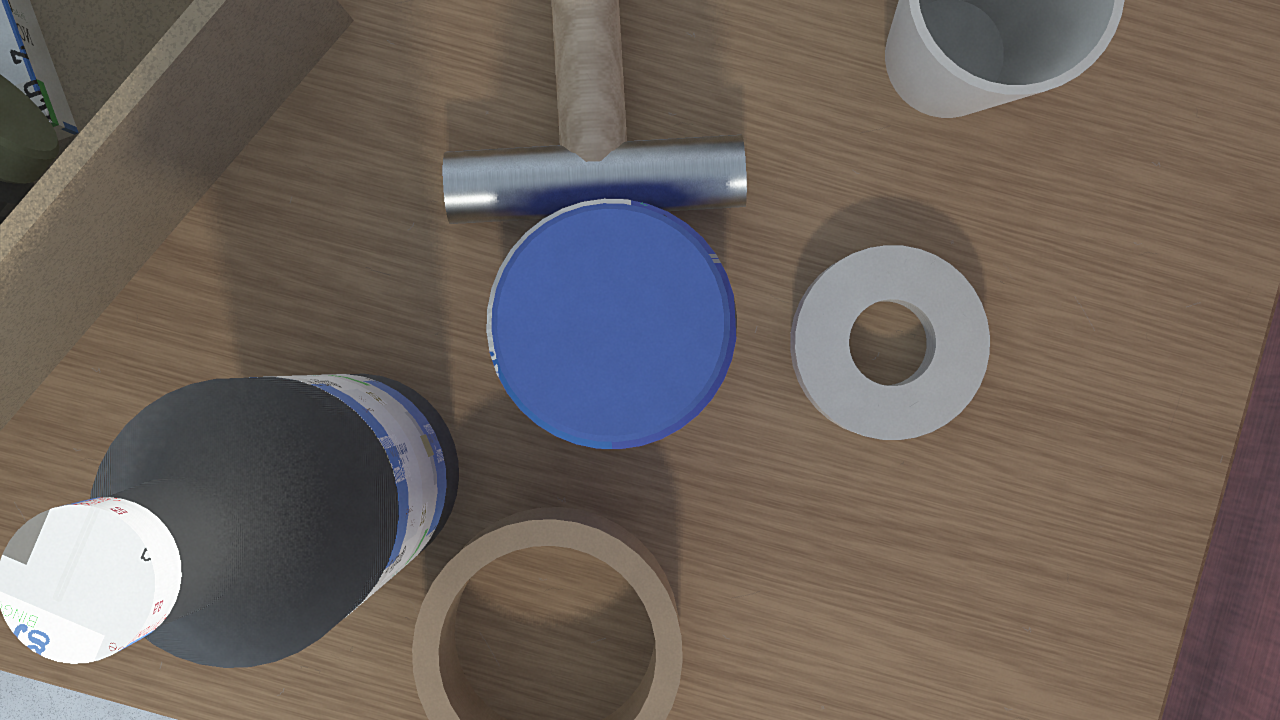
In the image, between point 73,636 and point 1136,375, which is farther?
point 1136,375

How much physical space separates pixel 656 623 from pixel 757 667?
0.07m

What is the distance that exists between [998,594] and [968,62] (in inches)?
7.93

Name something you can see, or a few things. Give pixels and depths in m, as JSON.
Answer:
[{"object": "jar", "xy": [611, 323], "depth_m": 0.500}]

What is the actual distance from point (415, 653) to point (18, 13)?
0.27 metres

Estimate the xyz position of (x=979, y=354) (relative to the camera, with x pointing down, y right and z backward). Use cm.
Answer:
(-0.2, 12.5, -58.1)

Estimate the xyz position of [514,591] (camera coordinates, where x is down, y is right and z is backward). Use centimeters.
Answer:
(8.8, -4.8, -60.0)

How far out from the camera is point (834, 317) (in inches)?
22.87

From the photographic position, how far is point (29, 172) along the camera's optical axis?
53.2 cm

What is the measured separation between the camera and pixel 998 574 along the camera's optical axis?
23.61 inches

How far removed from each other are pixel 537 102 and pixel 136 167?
0.506 feet

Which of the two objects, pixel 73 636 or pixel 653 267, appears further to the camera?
pixel 653 267

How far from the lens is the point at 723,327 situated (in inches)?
19.70

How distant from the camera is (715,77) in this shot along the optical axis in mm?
600

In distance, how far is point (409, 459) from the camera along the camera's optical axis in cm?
48.4

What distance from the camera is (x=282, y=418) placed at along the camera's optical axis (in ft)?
1.31

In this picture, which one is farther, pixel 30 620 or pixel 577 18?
pixel 577 18

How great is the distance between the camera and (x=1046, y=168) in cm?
60.0
